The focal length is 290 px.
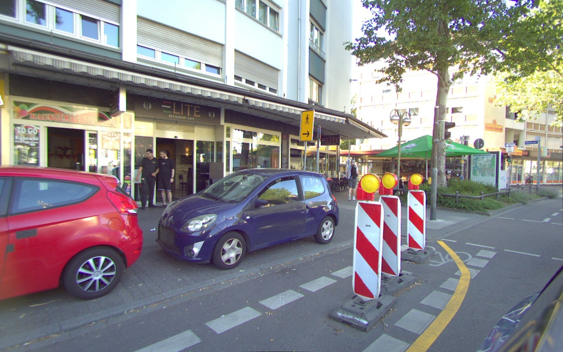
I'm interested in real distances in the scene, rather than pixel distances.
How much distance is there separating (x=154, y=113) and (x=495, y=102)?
91.2ft

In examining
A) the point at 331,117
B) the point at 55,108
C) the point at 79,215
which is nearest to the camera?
the point at 79,215

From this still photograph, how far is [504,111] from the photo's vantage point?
30.7 metres

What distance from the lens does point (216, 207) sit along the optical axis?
173 inches

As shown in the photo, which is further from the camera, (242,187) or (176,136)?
(176,136)

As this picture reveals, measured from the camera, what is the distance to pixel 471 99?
29368 mm

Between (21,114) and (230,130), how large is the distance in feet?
19.6

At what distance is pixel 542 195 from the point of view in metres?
15.4

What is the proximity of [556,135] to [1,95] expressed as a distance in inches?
1966

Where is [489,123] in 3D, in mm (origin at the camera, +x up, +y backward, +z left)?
(4773, -29185, -21223)

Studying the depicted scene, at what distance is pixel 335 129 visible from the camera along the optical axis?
56.6 feet

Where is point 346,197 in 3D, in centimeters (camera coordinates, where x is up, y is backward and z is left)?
(-116, -1401, -330)

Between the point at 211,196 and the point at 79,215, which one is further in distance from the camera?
the point at 211,196

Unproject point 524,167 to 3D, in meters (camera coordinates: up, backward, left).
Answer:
(0.55, -33.26, -28.15)

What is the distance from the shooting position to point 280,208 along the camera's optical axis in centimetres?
505

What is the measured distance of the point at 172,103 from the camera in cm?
961

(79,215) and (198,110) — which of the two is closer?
(79,215)

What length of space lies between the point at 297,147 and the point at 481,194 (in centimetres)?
859

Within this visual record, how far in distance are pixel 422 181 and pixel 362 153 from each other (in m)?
19.8

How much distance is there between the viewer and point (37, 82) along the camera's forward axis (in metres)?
7.38

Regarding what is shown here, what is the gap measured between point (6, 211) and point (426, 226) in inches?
328

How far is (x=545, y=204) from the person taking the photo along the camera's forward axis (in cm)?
1259

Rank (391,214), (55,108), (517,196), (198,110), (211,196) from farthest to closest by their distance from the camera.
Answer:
(517,196) → (198,110) → (391,214) → (55,108) → (211,196)
